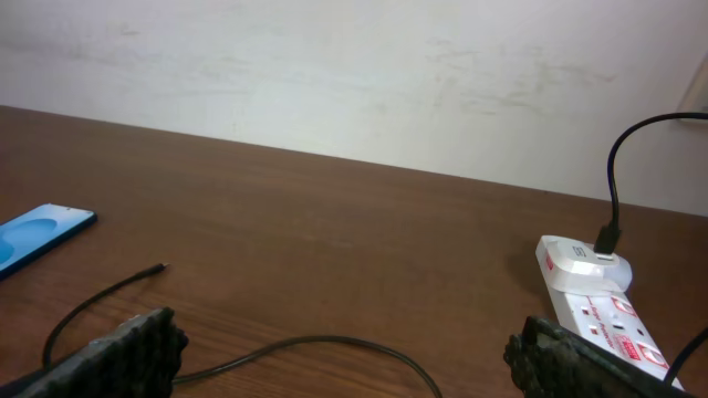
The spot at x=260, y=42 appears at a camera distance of 23.0 inches.
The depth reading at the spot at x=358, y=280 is 14.4 inches.
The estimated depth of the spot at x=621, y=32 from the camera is 18.8 inches.
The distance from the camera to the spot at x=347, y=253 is 15.9 inches.
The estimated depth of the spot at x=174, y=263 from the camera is 14.4 inches.
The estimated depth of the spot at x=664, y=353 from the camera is 12.4 inches.
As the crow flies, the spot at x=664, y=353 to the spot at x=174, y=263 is 18.3 inches.
